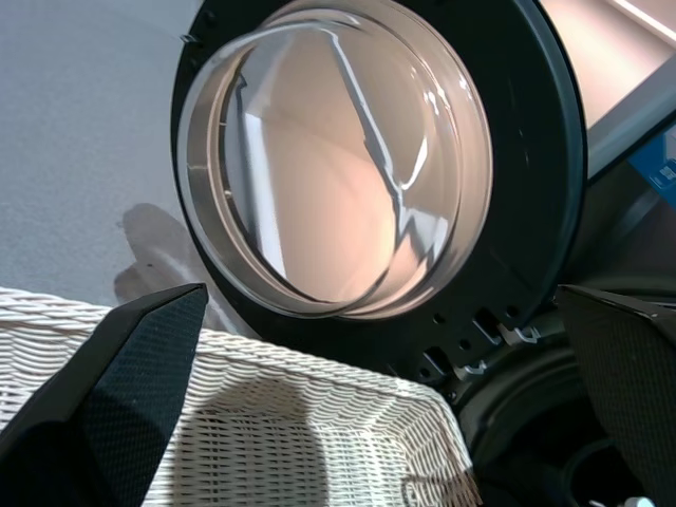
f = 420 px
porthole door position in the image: 359,158
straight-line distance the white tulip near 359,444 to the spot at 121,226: Not visible
